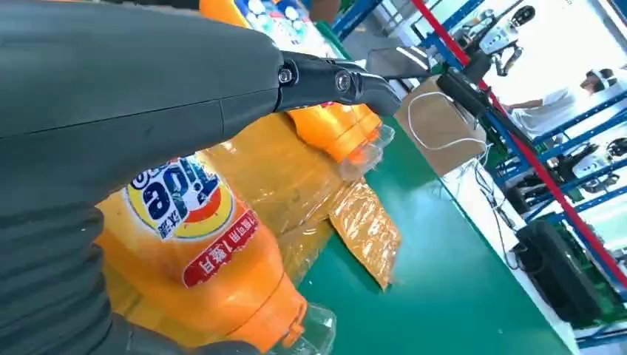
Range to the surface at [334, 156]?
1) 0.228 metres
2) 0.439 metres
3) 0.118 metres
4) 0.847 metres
2
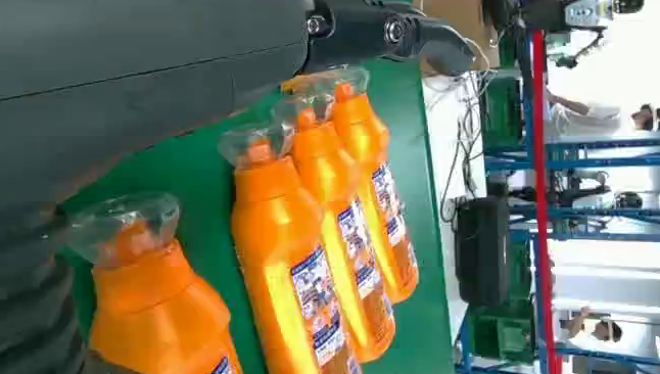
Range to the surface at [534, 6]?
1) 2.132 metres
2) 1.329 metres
2
